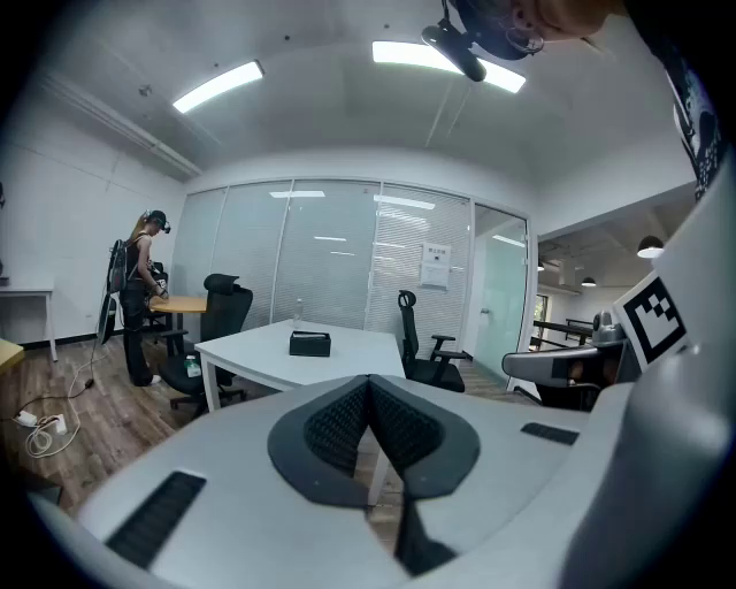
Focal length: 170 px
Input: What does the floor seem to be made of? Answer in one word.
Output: Wood
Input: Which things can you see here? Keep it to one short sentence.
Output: I can see tables, office chairs, a black container, a clear bottle, cables, ceiling lights, and people.
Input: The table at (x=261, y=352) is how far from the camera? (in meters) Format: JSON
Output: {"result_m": 0.74}
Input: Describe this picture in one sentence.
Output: A gripper's dark jaws point towards a white table with a black container on it, in an office room with glass walls where a person stands at another table on the left.
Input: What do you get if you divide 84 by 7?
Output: 84 divided by 7 is 12.
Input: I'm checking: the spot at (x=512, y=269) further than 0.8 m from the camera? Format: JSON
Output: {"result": true}
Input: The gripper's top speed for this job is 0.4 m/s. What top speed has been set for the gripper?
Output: The top speed is set to 0.4 m/s.
